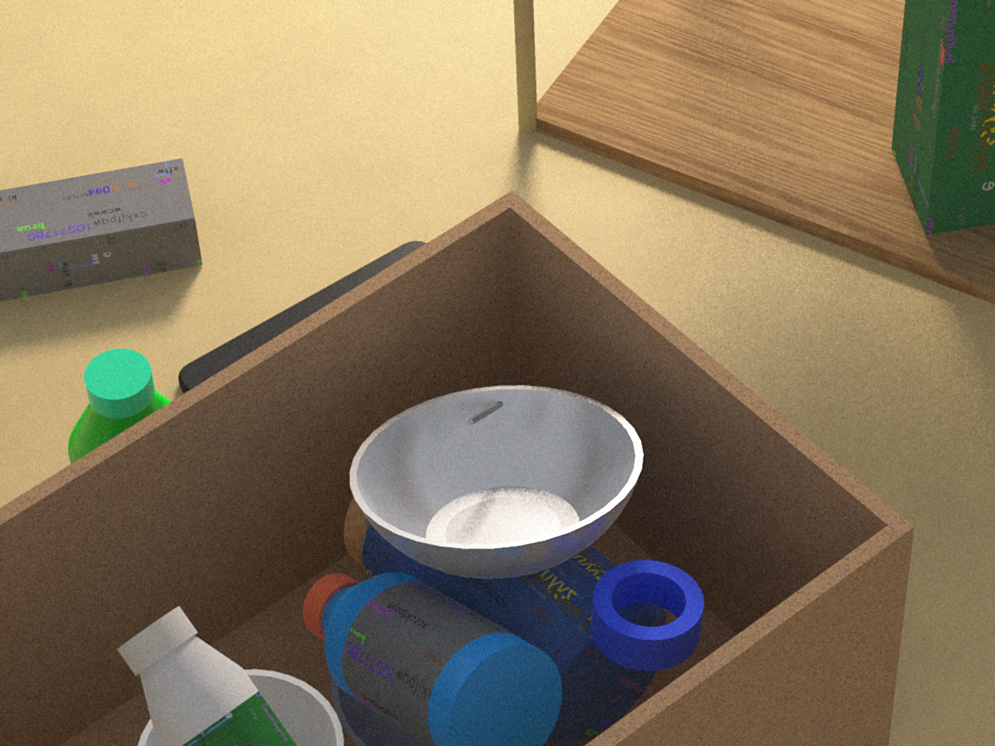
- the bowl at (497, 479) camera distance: 4.3 ft.
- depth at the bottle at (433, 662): 4.0 ft.
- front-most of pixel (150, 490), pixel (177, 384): Pixel (150, 490).
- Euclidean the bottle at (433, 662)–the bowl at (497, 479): 0.4 ft.
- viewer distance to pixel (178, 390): 4.9 ft.
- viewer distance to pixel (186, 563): 4.4 ft.
